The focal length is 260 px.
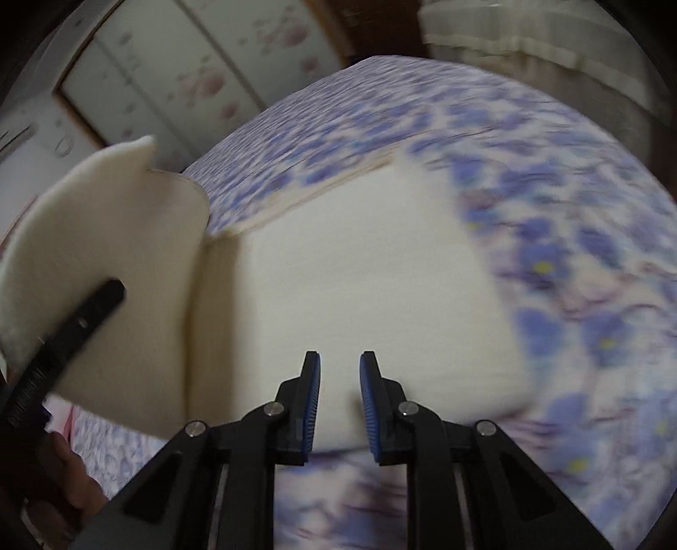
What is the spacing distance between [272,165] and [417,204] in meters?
0.364

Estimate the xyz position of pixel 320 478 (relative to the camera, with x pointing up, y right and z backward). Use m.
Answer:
(-0.137, -0.014, -0.153)

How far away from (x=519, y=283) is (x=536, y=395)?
8.4cm

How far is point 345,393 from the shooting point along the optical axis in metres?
0.179

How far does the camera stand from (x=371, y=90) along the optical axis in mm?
517

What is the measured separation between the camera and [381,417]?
0.251 feet

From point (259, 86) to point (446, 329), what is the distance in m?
2.104

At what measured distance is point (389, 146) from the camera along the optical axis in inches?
12.76

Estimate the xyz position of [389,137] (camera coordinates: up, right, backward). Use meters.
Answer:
(0.233, 0.075, -0.339)

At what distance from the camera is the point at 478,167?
228mm

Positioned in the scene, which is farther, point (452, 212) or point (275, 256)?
point (275, 256)

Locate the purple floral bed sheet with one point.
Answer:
(570, 297)

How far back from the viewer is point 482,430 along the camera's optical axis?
6.2 centimetres

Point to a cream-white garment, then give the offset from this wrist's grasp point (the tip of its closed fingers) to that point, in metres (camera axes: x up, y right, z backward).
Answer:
[359,297], offset (0.031, 0.016, -0.084)

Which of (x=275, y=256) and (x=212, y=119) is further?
(x=212, y=119)

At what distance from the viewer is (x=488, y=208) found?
203 millimetres

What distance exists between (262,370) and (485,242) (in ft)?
0.732

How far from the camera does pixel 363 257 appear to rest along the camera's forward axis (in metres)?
0.230

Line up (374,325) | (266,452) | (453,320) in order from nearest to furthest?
(266,452) < (453,320) < (374,325)
